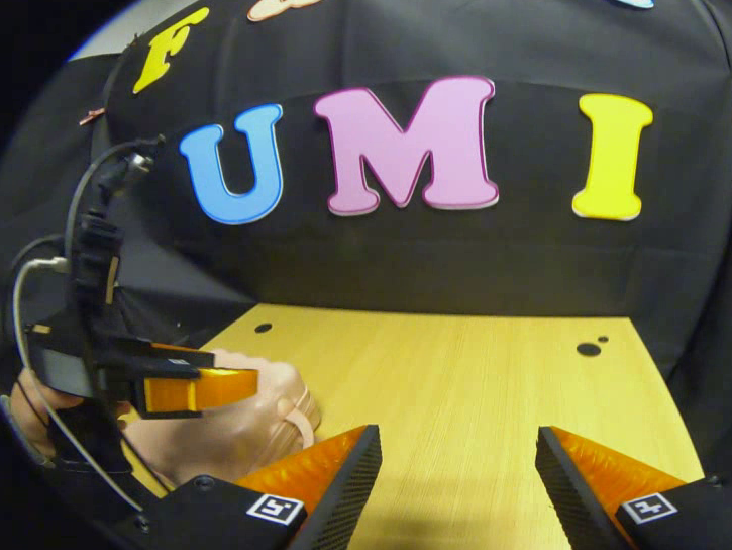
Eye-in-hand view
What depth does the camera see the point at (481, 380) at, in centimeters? Depth: 55 cm.
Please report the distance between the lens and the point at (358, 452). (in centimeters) Maybe 12 cm.
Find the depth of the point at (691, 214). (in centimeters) Roughly 41 cm.
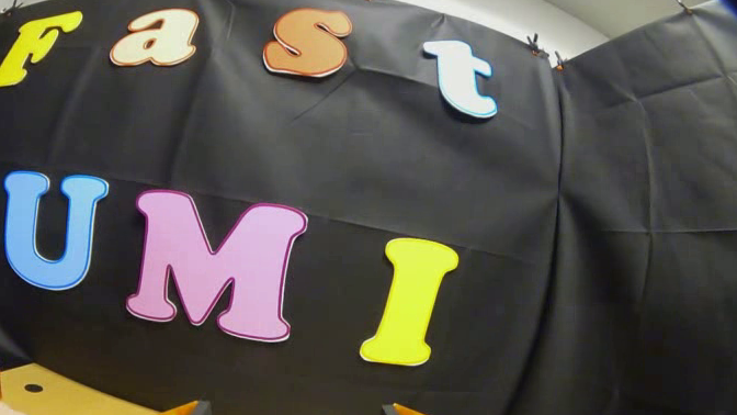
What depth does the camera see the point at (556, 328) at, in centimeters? Depth: 71 cm.
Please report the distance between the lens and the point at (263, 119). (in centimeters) Maybe 69 cm.
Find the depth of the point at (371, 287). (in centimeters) Roughly 68 cm.
